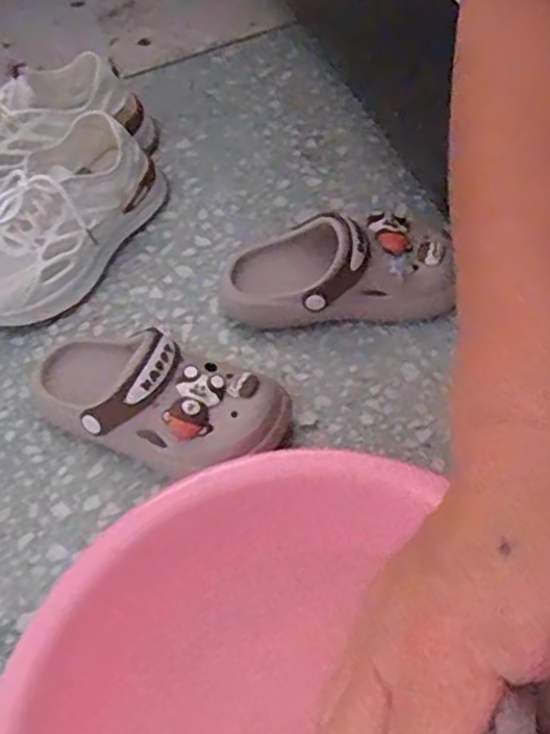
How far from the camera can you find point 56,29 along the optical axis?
36.56 inches

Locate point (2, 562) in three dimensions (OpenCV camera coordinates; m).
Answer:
(-0.201, 0.143, 0.568)

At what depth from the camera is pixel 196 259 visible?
0.71 metres

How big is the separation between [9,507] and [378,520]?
29.2cm

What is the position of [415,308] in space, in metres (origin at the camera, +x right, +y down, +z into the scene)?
(0.118, -0.050, 0.625)

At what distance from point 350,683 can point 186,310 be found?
19.30 inches

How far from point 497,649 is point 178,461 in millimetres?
401

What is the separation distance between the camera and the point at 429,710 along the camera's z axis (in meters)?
0.19

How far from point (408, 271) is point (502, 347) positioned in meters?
0.36

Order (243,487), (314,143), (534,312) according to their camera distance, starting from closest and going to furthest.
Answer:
1. (534,312)
2. (243,487)
3. (314,143)

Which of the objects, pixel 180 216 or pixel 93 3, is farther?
pixel 93 3

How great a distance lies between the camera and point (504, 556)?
0.19 m

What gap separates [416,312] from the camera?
628 mm

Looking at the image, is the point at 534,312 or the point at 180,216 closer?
the point at 534,312

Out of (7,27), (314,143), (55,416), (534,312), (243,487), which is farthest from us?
(7,27)

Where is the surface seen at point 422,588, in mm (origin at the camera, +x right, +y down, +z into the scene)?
(40, 60, 207)

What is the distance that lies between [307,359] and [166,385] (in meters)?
0.14

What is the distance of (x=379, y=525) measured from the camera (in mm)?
481

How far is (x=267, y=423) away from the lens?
555 mm

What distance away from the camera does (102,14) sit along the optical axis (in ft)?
3.02

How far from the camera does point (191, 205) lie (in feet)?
2.44

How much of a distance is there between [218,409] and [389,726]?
14.62 inches

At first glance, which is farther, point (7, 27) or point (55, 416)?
point (7, 27)
